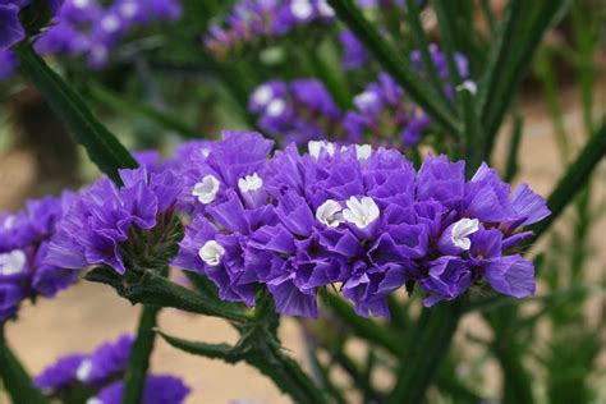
Query: What distance separates the green leaf @ 166,294 from the camera? No need to be exact. Write numbers in words.
Result: Twenty-seven centimetres
Query: So how far away from us is the purple flower cluster @ 350,224 in this picture? No need to be exact. Write numbers in words.
Result: Twenty-four centimetres
Query: I'd like the distance from the camera to the white flower center @ 361,211. No need to be exact. Write numbers in words.
Result: Twenty-four centimetres
